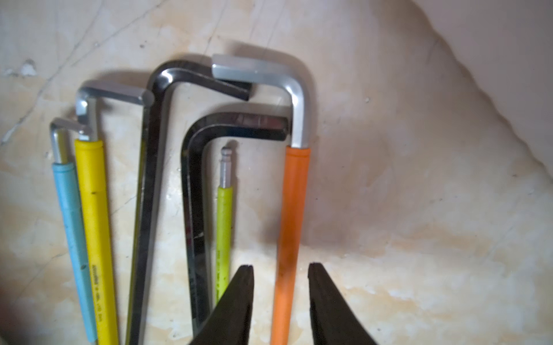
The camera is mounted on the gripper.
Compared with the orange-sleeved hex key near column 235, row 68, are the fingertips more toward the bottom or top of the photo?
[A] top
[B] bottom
[B] bottom
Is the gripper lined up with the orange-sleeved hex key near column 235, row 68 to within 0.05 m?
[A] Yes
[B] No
[B] No
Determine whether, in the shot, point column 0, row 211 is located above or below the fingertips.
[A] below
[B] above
[B] above
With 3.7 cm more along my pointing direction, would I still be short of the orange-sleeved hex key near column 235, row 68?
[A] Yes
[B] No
[B] No
